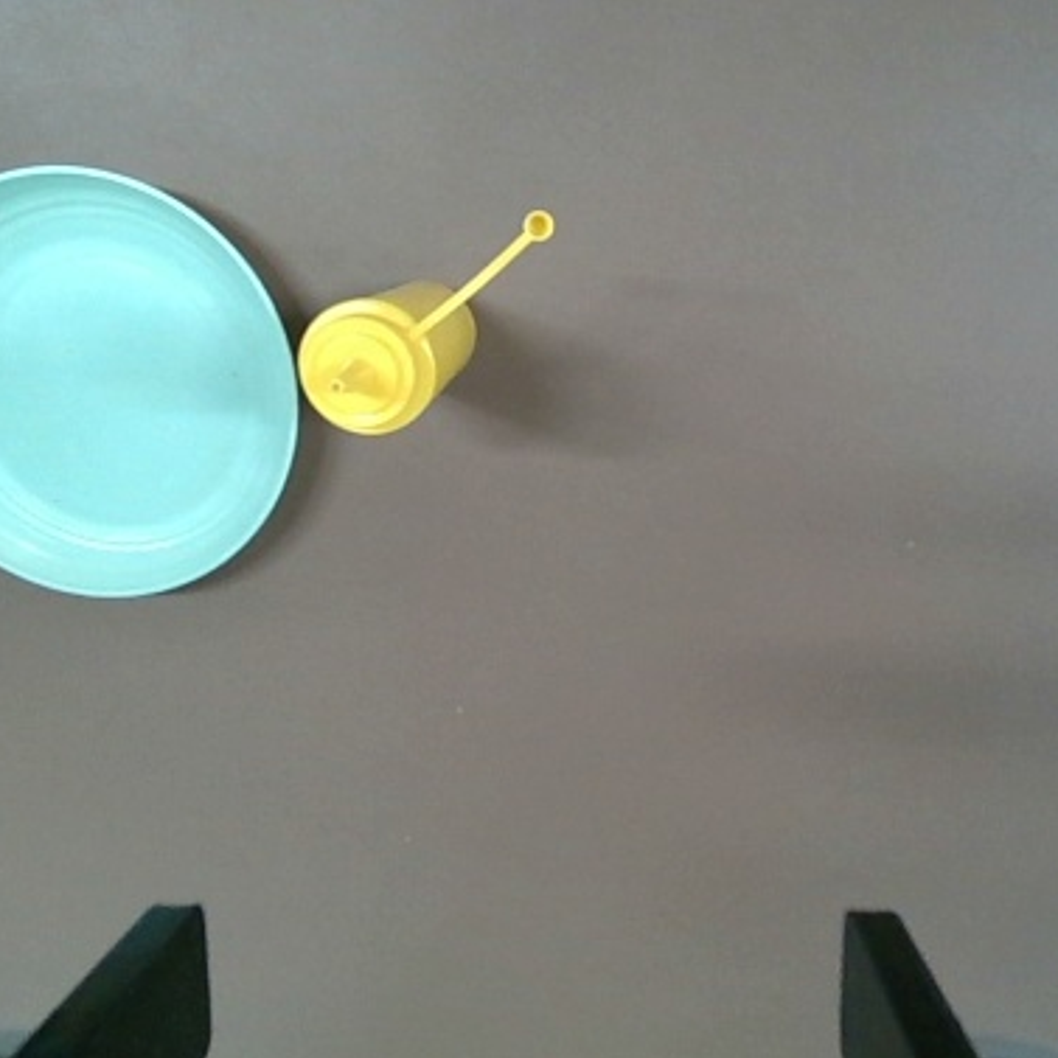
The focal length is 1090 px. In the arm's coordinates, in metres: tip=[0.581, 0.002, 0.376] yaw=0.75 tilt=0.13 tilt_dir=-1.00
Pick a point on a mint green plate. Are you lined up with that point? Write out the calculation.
Mint green plate: pixel (85, 388)
Going straight down, the gripper lands at: (595, 475)
Offset right in the picture: about -0.244 m
Offset up in the picture: about 0.045 m
Picture right, in the arm's axes = (cos(yaw), sin(yaw)) = (cos(0.75), sin(0.75)) = (0.732, 0.682)
Picture up, in the arm's axes = (-sin(yaw), cos(yaw)) = (-0.682, 0.732)
Move = offset right * picture right + offset up * picture up = -0.244 * (0.732, 0.682) + 0.045 * (-0.682, 0.732) = (-0.209, -0.133) m
Target = tip + move = (0.581, 0.002) + (-0.209, -0.133) = (0.372, -0.131) m
Distance to move = sqrt((-0.209)^2 + (-0.133)^2) = 0.248 m
Lined up (within 0.02 m)? 0.248 >= 0.02, so no
